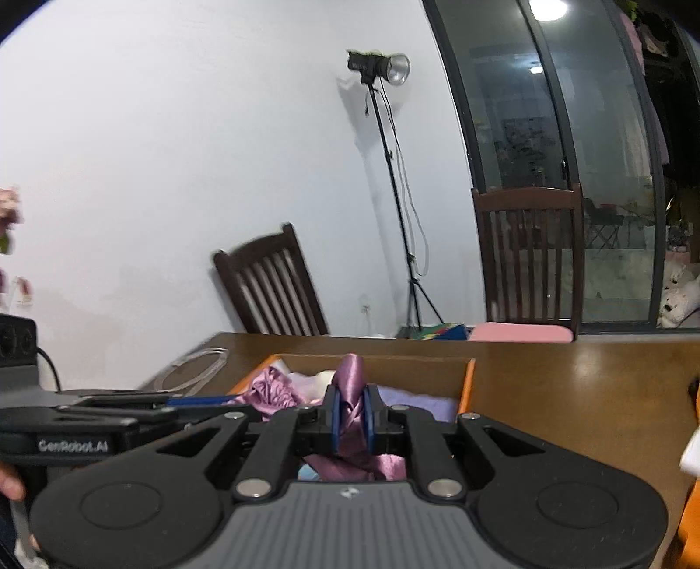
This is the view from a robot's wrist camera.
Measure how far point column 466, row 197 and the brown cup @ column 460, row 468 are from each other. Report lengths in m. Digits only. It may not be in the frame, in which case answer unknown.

unknown

hey which is further back, the light stand or point column 305, row 230
It may not be in the frame, in which case answer unknown.

light stand

Need depth of the wooden table @ column 591, row 385 from the camera. Report lengths in m. Digits only. It may not be in the frame, in which case answer unknown.

0.4

Which sits further from the lens, point column 526, row 228 or point column 96, row 228?

point column 526, row 228

